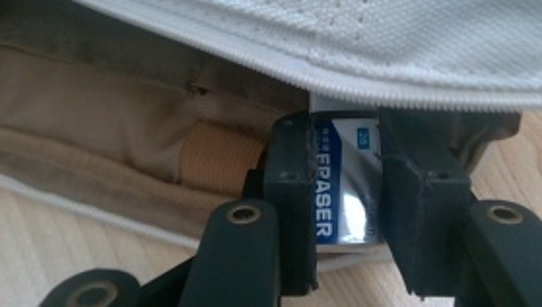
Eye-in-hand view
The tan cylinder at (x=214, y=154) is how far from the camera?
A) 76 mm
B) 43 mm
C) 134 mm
C)
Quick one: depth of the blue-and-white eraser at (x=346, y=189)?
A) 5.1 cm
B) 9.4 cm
B)
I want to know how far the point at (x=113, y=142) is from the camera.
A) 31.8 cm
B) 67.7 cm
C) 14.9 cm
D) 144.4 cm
C)
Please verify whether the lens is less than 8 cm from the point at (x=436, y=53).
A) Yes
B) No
A)
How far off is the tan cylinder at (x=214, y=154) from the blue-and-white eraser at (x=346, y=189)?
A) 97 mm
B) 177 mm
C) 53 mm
C)
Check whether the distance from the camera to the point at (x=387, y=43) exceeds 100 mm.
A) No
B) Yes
A)
